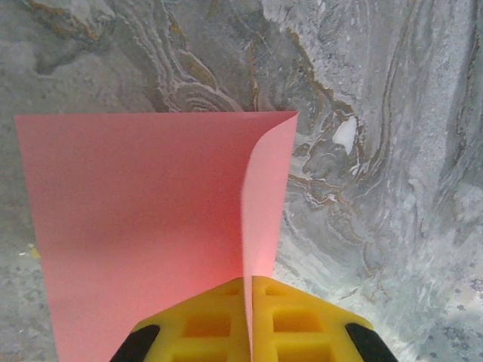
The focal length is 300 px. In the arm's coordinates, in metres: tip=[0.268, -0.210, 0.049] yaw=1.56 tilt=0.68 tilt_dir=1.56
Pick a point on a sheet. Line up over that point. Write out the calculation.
Sheet: pixel (151, 211)
Spot straight below the gripper: (201, 247)
Offset right in the image: about -0.016 m
Offset up in the image: about 0.021 m
Image right, in the arm's axes = (cos(yaw), sin(yaw)) = (cos(1.56), sin(1.56)) = (0.011, 1.000)
Image up, in the arm's axes = (-sin(yaw), cos(yaw)) = (-1.000, 0.011)
Move = offset right * image right + offset up * image up = -0.016 * (0.011, 1.000) + 0.021 * (-1.000, 0.011) = (-0.021, -0.016) m
Goal = tip + move = (0.268, -0.210) + (-0.021, -0.016) = (0.247, -0.226) m
Length of the move = sqrt((-0.021)^2 + (-0.016)^2) = 0.026 m
Lined up before the move (within 0.02 m)? 0.026 >= 0.02, so no
